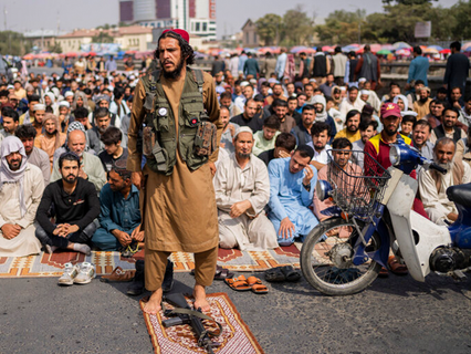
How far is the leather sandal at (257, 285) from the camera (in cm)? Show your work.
Edges: (249, 276), (264, 293)
Actual size ≈ 17.9 cm
Size in pixels = √((264 − 249)² + (293 − 276)²) = 23 px
Focal length ≈ 590 px
Depth = focal length × actual size / size in pixels = 590 × 17.9 / 23 = 459.2 cm
